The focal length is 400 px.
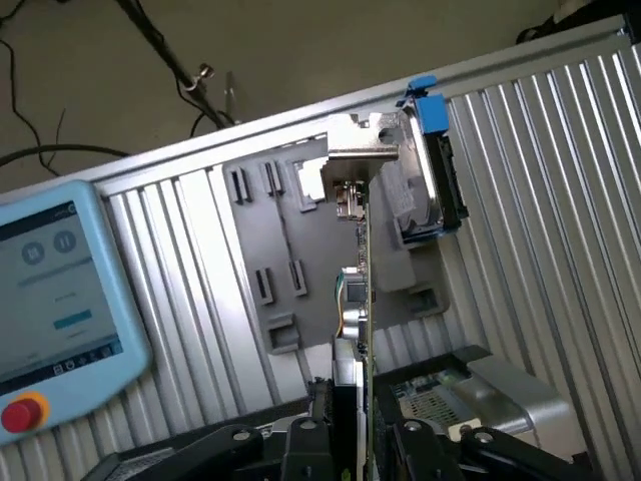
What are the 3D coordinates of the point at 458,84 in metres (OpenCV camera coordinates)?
(0.157, -0.182, 0.445)

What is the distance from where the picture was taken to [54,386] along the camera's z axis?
1.276 ft

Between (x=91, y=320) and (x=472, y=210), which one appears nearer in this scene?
(x=91, y=320)

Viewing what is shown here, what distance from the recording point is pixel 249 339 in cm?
43.2

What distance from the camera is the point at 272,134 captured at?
0.44 meters

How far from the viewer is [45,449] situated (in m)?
0.42

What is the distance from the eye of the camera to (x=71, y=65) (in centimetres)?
127.5

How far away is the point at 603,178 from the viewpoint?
0.44 meters

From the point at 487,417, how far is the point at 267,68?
124.7cm

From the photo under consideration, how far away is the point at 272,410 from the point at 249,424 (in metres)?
0.03

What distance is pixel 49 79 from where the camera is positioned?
1.27 meters

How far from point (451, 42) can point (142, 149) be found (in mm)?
1065

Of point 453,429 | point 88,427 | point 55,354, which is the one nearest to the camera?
point 453,429

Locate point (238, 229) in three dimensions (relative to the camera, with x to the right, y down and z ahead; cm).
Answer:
(-8.8, -1.7, 43.0)

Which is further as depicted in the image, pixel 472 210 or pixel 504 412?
pixel 472 210

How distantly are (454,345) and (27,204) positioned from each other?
0.47 metres

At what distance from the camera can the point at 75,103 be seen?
126.6cm

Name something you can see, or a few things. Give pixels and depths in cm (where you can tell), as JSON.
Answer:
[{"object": "light-blue pendant", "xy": [61, 302], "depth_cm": 39.8}, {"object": "gpu", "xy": [356, 302]}, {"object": "grey tray", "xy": [300, 271], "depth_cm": 40.4}, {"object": "silver bracket", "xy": [353, 155]}]
